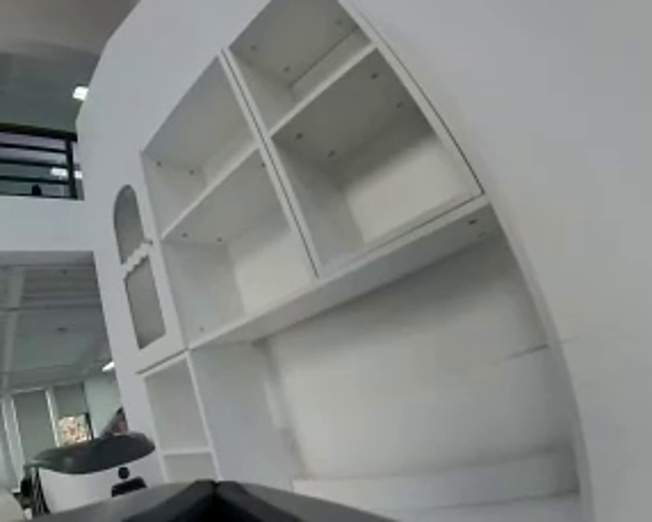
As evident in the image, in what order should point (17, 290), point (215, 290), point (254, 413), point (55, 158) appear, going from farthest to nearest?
1. point (55, 158)
2. point (17, 290)
3. point (215, 290)
4. point (254, 413)

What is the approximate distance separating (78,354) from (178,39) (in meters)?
4.999

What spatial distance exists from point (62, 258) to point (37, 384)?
14.879 feet

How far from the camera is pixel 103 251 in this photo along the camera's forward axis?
1.869 meters

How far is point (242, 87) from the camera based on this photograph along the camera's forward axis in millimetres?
731

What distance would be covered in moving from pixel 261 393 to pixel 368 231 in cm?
51.7

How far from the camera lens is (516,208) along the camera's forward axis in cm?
69.2

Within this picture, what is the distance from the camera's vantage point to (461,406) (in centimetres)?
71.0

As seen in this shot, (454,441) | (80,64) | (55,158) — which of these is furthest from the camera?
(80,64)

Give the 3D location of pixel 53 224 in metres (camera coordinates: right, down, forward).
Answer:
(-1.822, -0.325, 1.885)

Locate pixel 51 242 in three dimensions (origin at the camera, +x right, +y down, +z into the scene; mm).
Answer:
(-1794, -191, 1826)

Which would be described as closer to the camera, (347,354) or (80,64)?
(347,354)

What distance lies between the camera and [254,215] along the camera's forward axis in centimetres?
94.9

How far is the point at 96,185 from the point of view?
1.965 m

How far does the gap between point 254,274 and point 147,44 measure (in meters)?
1.569

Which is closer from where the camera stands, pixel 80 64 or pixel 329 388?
pixel 329 388

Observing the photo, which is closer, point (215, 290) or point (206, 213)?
point (206, 213)

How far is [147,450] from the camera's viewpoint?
3.907 feet

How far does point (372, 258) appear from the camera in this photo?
56.1 centimetres

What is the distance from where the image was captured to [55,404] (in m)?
4.702

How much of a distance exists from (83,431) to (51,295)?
4.348m

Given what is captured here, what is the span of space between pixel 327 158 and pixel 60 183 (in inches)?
100.83

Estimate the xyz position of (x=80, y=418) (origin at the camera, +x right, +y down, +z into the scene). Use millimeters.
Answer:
(-4544, 2949, 4925)
